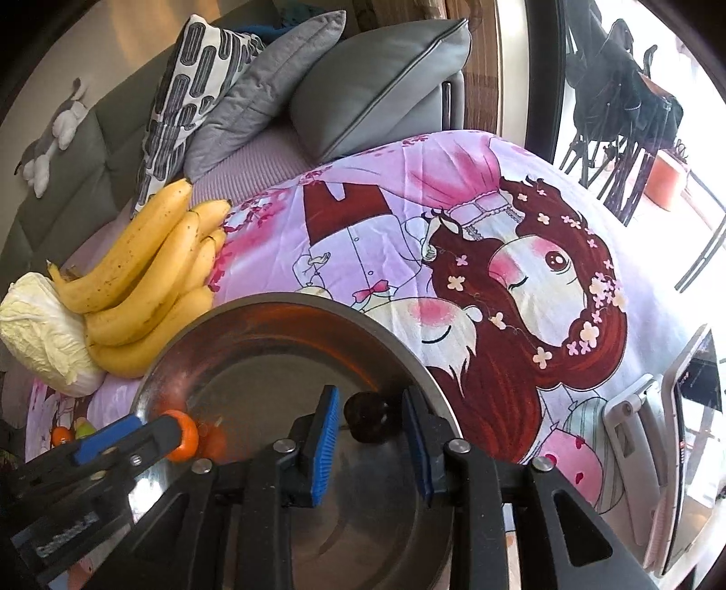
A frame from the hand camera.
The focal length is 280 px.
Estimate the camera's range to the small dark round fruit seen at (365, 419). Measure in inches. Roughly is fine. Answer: The camera is 5 in from the small dark round fruit seen at (365, 419).
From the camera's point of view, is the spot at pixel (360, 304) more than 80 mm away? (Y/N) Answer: Y
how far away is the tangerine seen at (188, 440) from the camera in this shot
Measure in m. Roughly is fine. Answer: Maybe 0.15 m.
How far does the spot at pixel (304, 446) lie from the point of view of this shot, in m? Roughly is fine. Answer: About 0.08 m from the camera.
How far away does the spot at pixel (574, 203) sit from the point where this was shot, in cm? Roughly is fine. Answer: I'd say 20 cm.
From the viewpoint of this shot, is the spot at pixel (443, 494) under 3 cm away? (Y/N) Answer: N
